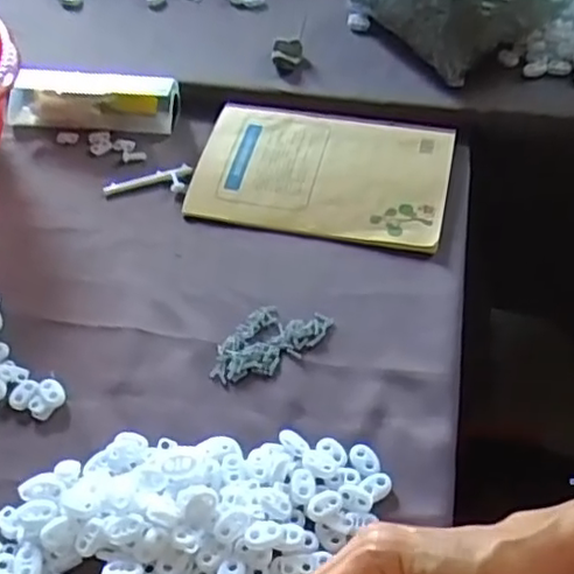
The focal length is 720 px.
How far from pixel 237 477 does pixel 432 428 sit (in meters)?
0.132

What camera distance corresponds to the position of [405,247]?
57.3 cm

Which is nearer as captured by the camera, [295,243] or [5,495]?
[5,495]

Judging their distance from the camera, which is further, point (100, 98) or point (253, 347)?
point (100, 98)

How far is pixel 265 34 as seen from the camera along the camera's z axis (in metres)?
0.787

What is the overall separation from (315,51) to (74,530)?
1.722 ft

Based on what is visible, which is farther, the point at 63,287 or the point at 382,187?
the point at 382,187

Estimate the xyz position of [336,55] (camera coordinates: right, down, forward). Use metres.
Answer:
(0.049, -0.228, 0.746)

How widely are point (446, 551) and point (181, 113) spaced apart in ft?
1.664

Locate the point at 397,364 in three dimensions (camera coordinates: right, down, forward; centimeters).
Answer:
(7.7, 5.5, 49.9)

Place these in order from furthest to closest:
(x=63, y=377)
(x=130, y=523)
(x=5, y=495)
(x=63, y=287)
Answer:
(x=63, y=287) → (x=63, y=377) → (x=5, y=495) → (x=130, y=523)

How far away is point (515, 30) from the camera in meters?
0.718

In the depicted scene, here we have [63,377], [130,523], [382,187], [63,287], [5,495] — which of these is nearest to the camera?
[130,523]

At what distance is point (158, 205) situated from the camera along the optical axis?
61.8cm

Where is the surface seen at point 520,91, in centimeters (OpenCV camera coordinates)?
(21.5, -17.8, 68.5)

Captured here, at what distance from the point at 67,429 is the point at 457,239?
1.069 feet

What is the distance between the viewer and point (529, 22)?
71.9 cm

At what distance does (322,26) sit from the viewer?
775 mm

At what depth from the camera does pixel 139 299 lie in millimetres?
544

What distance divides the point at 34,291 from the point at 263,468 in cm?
24.0

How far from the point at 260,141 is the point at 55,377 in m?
0.285

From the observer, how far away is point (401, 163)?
2.068 ft

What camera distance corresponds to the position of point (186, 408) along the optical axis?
0.475m
